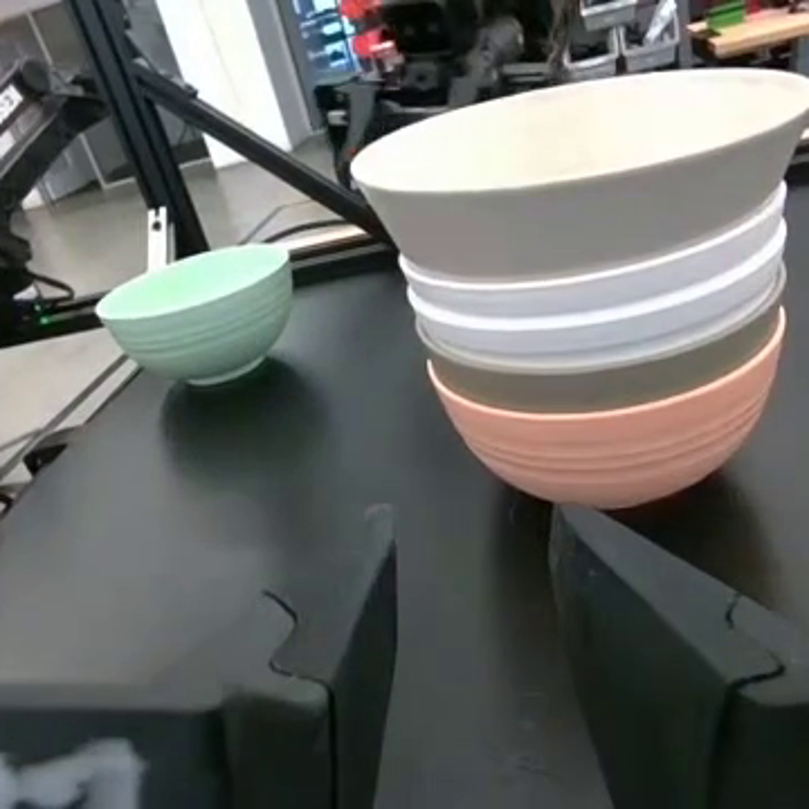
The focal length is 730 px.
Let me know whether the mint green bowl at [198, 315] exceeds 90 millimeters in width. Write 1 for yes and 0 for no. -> 1
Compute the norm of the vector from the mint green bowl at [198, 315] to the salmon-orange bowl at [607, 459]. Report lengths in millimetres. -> 323
